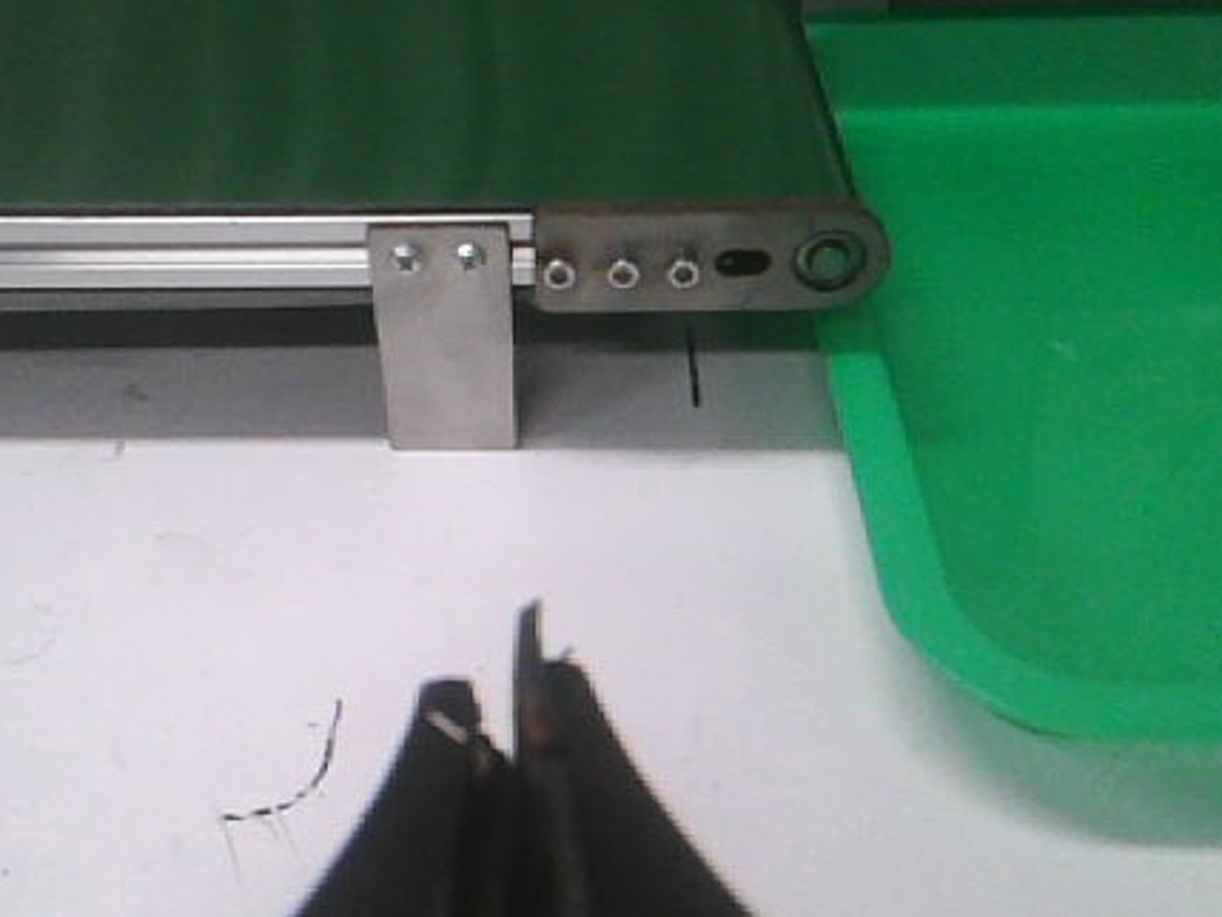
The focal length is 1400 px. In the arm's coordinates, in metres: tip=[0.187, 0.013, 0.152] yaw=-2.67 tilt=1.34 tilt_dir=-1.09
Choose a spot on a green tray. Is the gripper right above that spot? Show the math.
Green tray: at (1146, 402)
Where the gripper would land: below the image
Gap right in the image ≈ 0.164 m
Gap up in the image ≈ 0.226 m
Image right, in the arm's axes = (cos(yaw), sin(yaw)) = (cos(-2.67), sin(-2.67)) = (-0.891, -0.454)
Image up, in the arm's axes = (-sin(yaw), cos(yaw)) = (0.454, -0.891)
Move = gap right × image right + gap up × image up = 0.164 × (-0.891, -0.454) + 0.226 × (0.454, -0.891) = (-0.044, -0.276) m
Target = tip + move = (0.187, 0.013) + (-0.044, -0.276) = (0.143, -0.263) m
Distance to move = √((-0.044)² + (-0.276)²) = 0.279 m
Lined up (within 0.02 m)? 0.279 ≥ 0.02, so no
